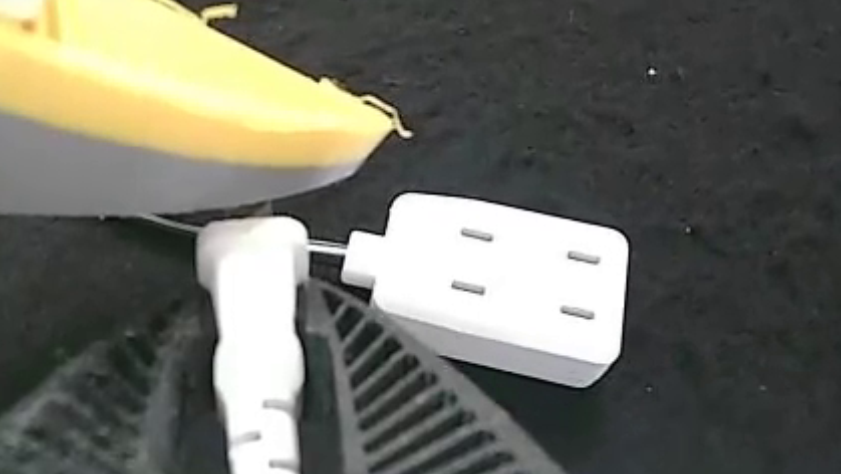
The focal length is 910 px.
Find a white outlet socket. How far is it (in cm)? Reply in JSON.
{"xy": [490, 282], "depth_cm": 18.0}
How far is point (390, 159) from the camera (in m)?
0.215
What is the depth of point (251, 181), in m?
0.106
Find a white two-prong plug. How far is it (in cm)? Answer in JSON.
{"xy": [257, 370], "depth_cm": 11.0}
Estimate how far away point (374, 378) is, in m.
0.105
